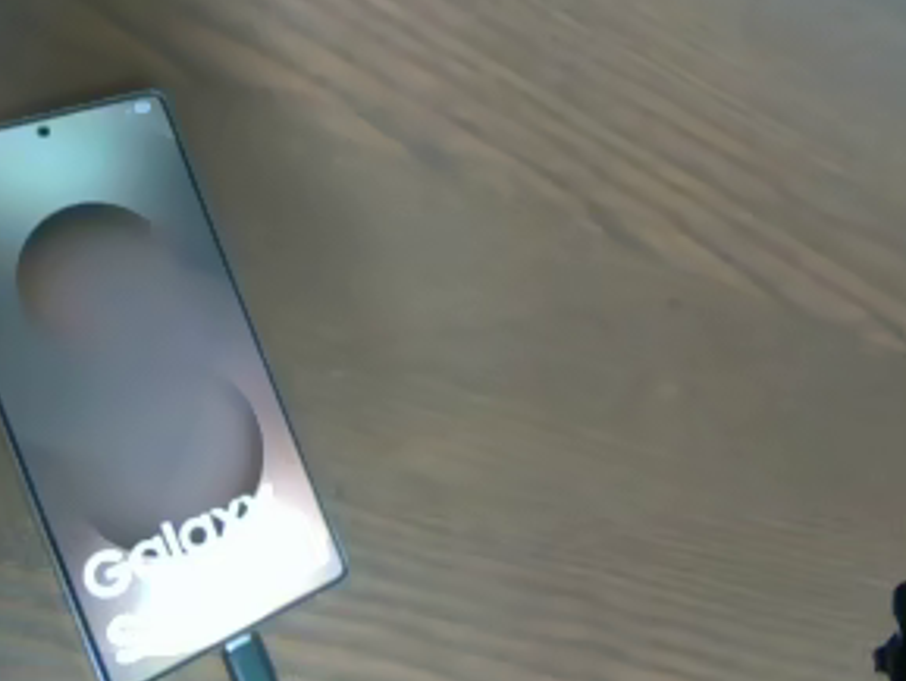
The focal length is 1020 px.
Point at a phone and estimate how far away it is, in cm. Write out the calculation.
Pixel: (86, 265)
Opposite edges: (33, 120), (228, 637)
Apparent size = √((228 − 33)² + (637 − 120)²) = 553 px
True size ≈ 15.9 cm
Distance = focal length × true size ÷ apparent size = 1020 × 15.9 ÷ 553 = 29.3 cm
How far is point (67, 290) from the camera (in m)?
0.289
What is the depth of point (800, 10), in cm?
51.2
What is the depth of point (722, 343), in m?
0.431
